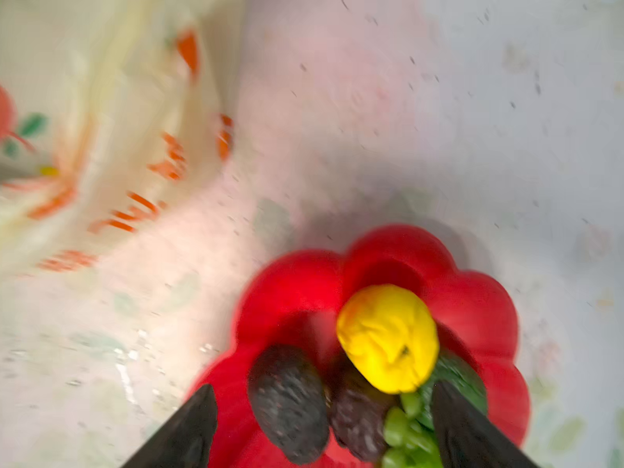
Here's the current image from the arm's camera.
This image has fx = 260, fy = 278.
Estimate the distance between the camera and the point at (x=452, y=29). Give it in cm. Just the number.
23.6
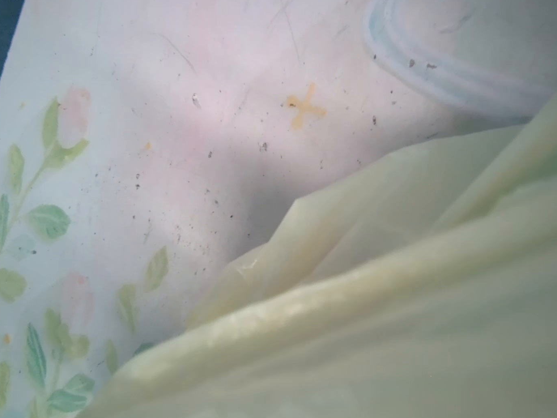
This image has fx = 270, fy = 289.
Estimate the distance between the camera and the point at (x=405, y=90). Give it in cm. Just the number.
12.9
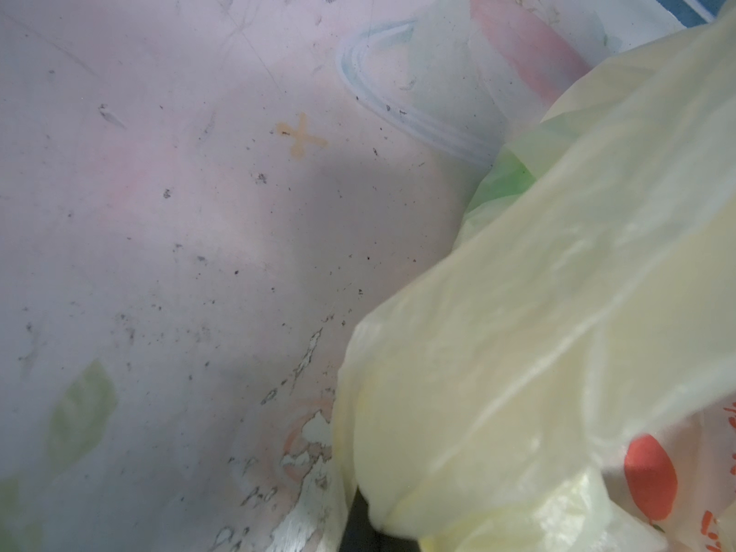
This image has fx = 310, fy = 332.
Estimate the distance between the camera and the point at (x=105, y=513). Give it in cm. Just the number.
10.0
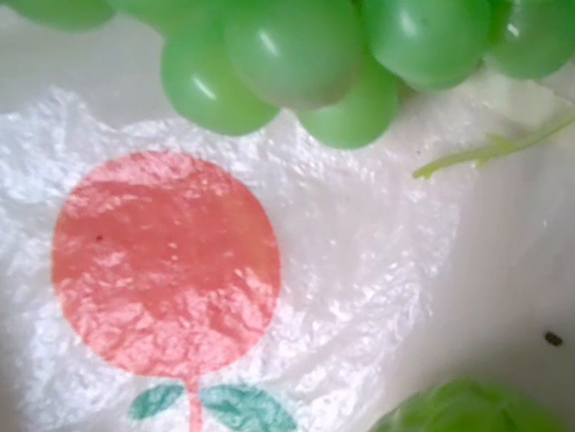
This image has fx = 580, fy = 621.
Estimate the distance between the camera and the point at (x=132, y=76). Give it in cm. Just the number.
12.8
